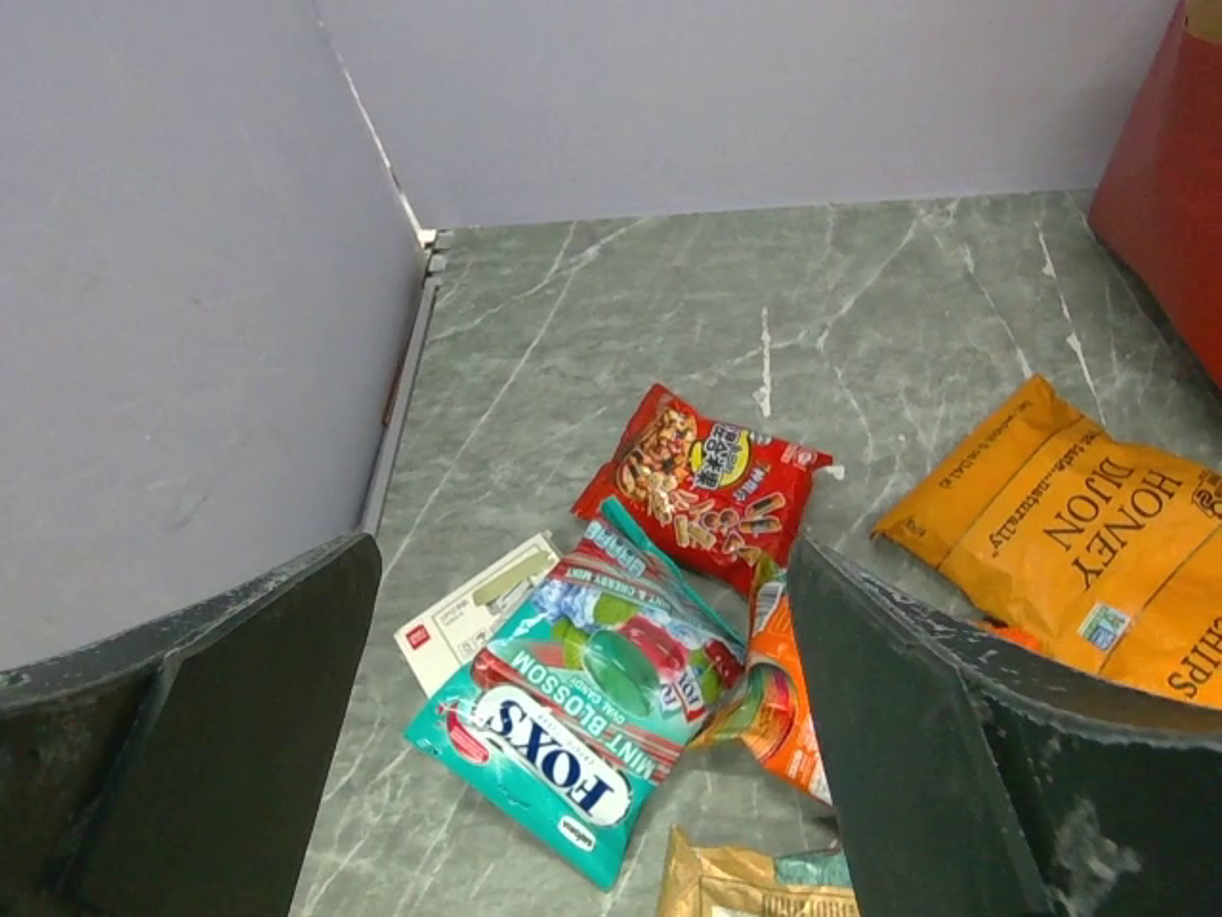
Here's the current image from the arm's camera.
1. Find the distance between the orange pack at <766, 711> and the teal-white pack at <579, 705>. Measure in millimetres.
Straight line: 98 mm.
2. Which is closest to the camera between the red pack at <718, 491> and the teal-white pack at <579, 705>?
The teal-white pack sits closer.
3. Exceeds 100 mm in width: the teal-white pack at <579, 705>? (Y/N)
Y
